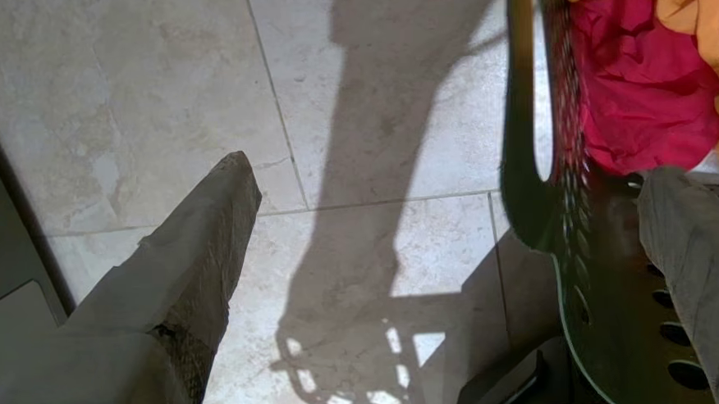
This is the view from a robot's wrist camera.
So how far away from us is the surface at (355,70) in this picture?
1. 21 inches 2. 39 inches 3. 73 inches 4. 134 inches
1
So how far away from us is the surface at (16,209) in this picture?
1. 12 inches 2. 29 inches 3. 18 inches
2
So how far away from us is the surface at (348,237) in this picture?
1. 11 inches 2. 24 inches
2
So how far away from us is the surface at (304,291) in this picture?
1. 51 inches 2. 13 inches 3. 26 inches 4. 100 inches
3
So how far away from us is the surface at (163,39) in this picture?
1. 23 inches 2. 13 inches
1
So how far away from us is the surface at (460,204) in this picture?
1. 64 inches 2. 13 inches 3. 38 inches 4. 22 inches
4
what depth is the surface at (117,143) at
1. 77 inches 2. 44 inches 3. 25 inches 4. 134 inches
3
